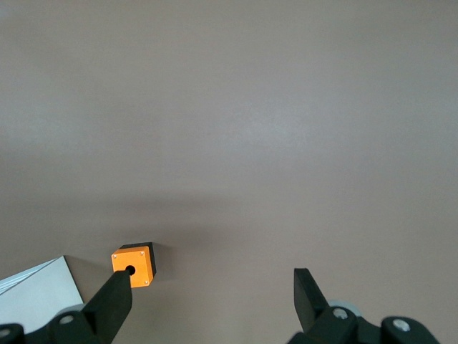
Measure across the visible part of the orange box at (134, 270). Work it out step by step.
Physical span ~ 9.1 cm
Edge pixels: (131, 245), (136, 287)
Span in pixels = sqrt((136 - 131)**2 + (287 - 245)**2) = 42 px
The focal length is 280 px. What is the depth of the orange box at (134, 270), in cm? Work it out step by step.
Distance = focal length * physical span / span in pixels = 280 * 9.1 / 42 = 60.7 cm
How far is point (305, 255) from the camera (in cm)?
65.9
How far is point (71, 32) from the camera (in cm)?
61.6
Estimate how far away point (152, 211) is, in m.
0.649
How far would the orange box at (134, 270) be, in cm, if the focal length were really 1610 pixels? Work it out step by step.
Distance = focal length * physical span / span in pixels = 1610 * 9.1 / 42 = 348.8 cm
